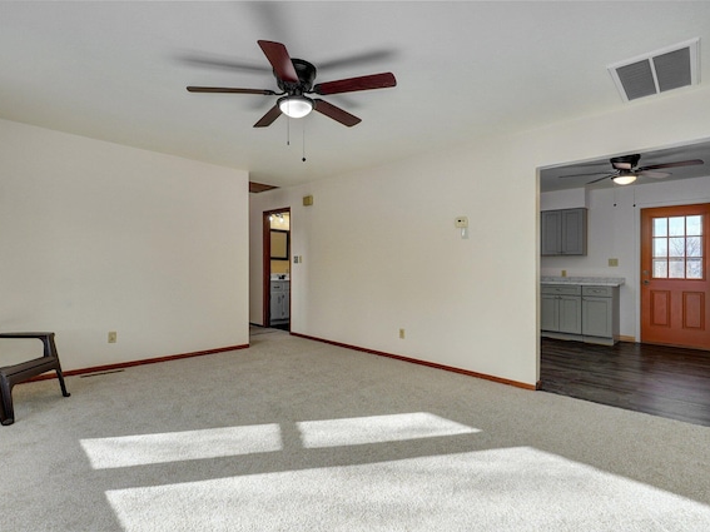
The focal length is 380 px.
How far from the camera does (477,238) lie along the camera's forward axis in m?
4.11

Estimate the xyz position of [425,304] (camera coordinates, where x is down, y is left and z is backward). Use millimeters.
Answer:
(465, -836, -4585)

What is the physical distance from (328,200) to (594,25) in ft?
13.2

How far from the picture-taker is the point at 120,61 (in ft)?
8.26

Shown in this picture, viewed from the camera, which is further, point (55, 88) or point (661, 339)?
point (661, 339)

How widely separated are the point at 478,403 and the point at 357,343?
2.35 metres

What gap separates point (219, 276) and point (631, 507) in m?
4.72

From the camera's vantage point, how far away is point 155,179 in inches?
181

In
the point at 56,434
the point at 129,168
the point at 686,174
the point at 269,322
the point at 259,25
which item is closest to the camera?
the point at 259,25

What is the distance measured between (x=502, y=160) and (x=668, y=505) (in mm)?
3037

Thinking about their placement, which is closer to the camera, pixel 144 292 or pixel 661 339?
pixel 144 292

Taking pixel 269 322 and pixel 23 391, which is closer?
pixel 23 391

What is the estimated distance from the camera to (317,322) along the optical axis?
5.96 meters

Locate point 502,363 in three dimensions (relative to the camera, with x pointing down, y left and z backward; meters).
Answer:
(0.99, -1.50, -3.90)

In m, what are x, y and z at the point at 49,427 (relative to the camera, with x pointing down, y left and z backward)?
(1.15, 2.17, -2.71)

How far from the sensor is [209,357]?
191 inches

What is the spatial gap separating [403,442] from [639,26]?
2.83 meters

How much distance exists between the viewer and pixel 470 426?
2790 mm

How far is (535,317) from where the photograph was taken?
12.1 feet

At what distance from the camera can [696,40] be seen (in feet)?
7.45

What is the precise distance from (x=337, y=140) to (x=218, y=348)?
3.16 metres

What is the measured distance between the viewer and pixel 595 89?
2.91 m

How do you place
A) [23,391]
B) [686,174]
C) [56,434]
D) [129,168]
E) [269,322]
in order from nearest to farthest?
[56,434], [23,391], [129,168], [686,174], [269,322]
